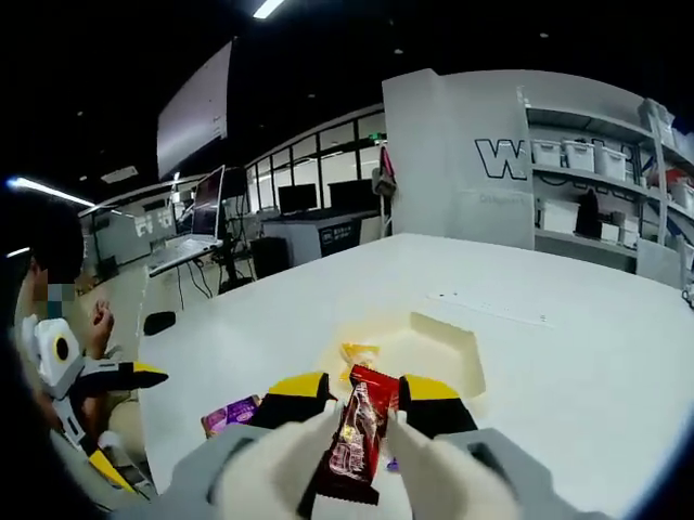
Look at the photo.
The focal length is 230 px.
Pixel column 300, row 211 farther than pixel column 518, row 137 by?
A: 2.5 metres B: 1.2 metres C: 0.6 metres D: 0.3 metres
B

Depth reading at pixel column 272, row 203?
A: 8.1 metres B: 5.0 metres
B

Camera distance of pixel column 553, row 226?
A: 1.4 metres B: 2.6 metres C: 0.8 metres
A

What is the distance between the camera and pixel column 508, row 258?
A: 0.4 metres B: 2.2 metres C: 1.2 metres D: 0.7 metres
D

